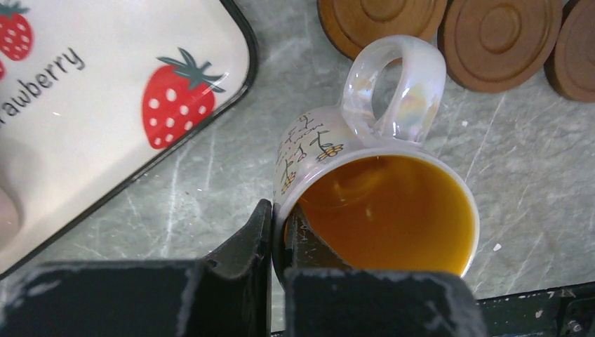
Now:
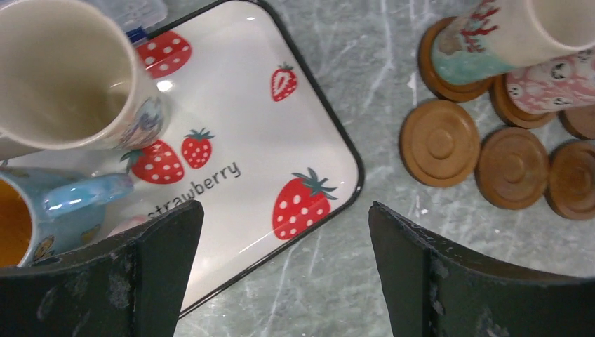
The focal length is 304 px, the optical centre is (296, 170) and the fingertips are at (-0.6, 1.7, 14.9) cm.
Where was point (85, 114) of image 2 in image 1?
out of view
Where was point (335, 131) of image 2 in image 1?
out of view
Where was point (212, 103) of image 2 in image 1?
out of view
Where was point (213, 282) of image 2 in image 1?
[83, 202]
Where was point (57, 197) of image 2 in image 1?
out of view
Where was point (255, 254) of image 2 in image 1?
[130, 165]
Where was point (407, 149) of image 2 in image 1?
[328, 11]
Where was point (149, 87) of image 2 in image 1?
out of view
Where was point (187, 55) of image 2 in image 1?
out of view
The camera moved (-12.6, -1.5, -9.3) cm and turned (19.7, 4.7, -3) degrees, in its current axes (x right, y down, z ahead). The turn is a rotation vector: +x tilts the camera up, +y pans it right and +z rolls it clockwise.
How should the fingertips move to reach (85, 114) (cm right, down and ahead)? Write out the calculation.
Match in image 1: out of view, so can't triangulate
Depth ~ 26.6 cm
Right of the camera ~ -18.7 cm
Down from the camera ~ -4.9 cm
Offset = (right, down, depth) - fingertips = (-18.7, -4.9, 26.6) - (-0.6, 1.7, 14.9) = (-18.1, -6.6, 11.7) cm
Would the fingertips close on that exact spot? no
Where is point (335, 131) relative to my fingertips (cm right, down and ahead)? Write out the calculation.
Match in image 1: out of view, so can't triangulate
Depth ~ 34.9 cm
Right of the camera = (x - centre x) * depth / focal length = (335 - 296) * 34.9 / 304 = 4.5 cm
Down from the camera = (y - centre y) * depth / focal length = (131 - 170) * 34.9 / 304 = -4.5 cm
Offset = (right, down, depth) - fingertips = (4.5, -4.5, 34.9) - (-0.6, 1.7, 14.9) = (5.1, -6.2, 20.0) cm
Would the fingertips close on that exact spot? no
